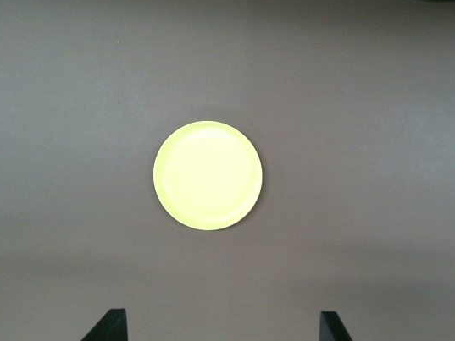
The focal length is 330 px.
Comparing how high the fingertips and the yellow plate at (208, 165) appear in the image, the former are lower.
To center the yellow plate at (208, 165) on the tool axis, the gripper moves 2.2 inches to the left and 2.9 inches up.
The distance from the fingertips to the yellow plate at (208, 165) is 16.4 inches.
